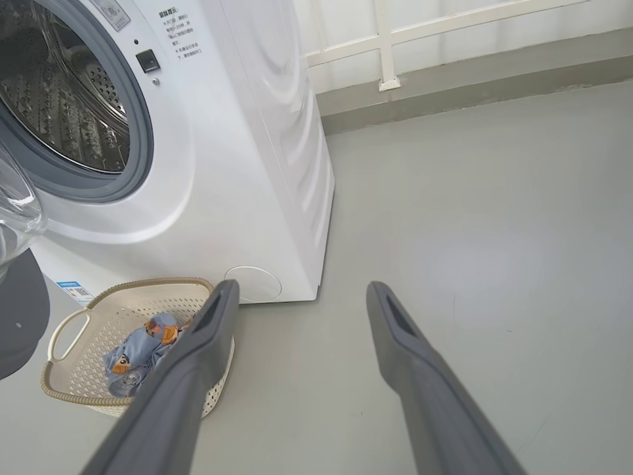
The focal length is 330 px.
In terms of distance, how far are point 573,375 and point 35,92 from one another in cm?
96.9

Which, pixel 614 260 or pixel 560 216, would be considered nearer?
pixel 614 260

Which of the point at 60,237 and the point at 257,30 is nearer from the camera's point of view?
the point at 257,30

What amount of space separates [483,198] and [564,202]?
148 millimetres

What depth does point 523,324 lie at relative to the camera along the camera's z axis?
51.7cm

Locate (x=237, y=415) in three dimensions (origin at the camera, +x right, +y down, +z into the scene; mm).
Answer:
(-132, 295, 509)

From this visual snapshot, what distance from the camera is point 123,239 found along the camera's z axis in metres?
0.57

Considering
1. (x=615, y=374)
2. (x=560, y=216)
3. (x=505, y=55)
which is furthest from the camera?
(x=505, y=55)

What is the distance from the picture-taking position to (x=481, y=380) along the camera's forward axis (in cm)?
46.8

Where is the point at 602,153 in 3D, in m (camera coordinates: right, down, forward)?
(0.648, -0.191, 0.776)

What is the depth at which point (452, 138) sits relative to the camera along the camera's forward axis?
0.99 metres

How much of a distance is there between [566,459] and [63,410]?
851 mm

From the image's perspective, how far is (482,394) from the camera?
1.480ft

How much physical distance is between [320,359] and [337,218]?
0.39m

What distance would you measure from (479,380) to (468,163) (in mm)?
591

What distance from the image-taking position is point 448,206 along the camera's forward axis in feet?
2.52

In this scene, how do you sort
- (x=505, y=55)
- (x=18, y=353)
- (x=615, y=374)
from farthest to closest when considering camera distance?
(x=505, y=55) → (x=615, y=374) → (x=18, y=353)

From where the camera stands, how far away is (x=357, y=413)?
0.47 metres

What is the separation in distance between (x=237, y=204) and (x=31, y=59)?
0.47 meters

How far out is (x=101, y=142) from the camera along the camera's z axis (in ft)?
1.94

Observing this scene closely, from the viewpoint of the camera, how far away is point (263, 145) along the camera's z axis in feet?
1.46

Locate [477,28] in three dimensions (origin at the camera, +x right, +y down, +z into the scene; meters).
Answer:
(0.573, -0.748, 1.242)

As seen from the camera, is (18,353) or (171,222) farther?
(171,222)
